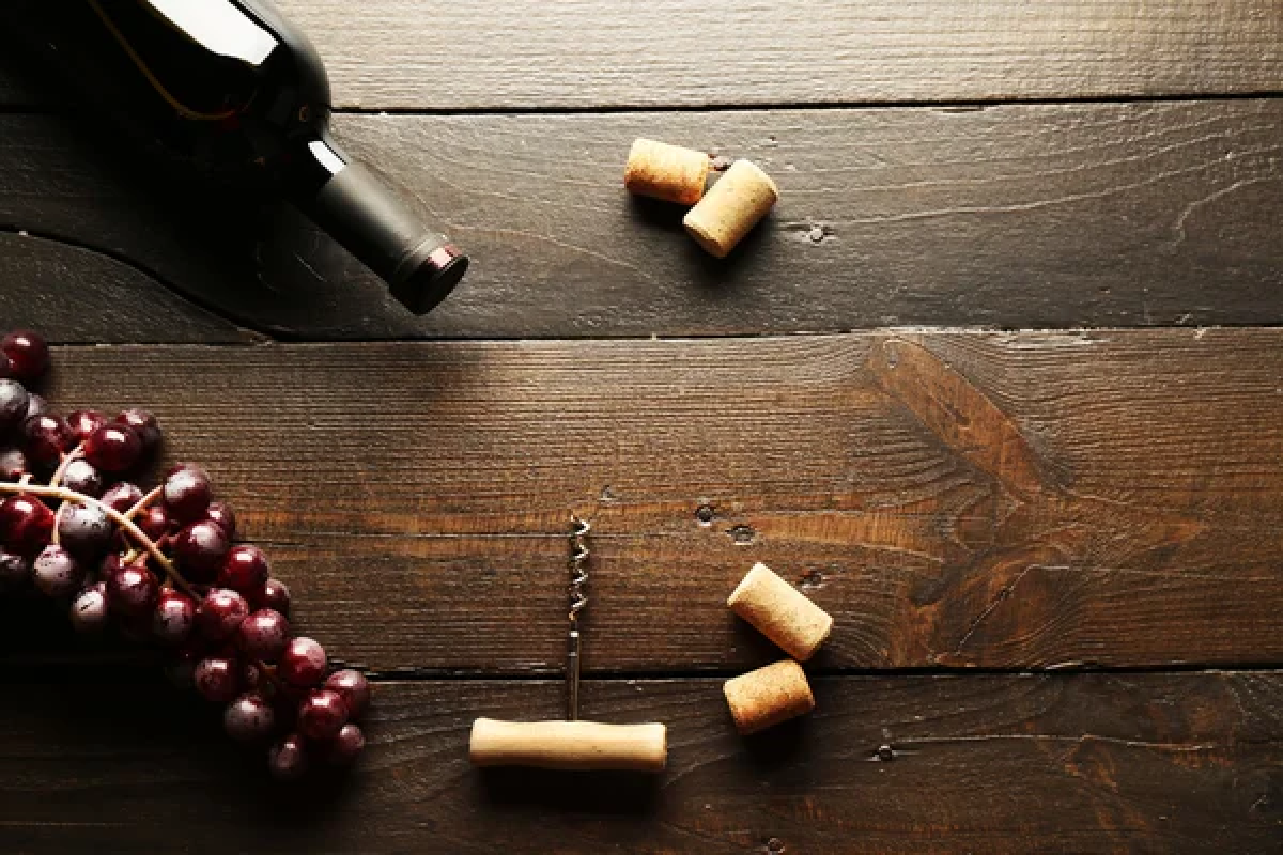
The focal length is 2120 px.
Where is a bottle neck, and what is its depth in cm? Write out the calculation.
Location: (373, 223)
Edges: (294, 150), (447, 293)
Size in pixels = sqrt((447 - 294)^2 + (293 - 150)^2) = 209 px
Real size ≈ 8.1 cm
Distance = focal length * real size / size in pixels = 2120 * 8.1 / 209 = 82.2 cm
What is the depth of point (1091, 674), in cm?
85.5
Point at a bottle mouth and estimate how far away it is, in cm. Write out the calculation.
Location: (430, 278)
Edges: (403, 304), (462, 253)
Size in pixels = sqrt((462 - 403)^2 + (304 - 253)^2) = 78 px
Real size ≈ 3.1 cm
Distance = focal length * real size / size in pixels = 2120 * 3.1 / 78 = 84.3 cm
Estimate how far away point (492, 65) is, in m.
0.878
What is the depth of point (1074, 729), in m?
0.852
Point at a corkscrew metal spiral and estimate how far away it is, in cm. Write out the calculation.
Location: (576, 608)
Edges: (572, 719), (578, 516)
Size in pixels = sqrt((578 - 572)^2 + (719 - 516)^2) = 203 px
Real size ≈ 8.2 cm
Distance = focal length * real size / size in pixels = 2120 * 8.2 / 203 = 85.6 cm
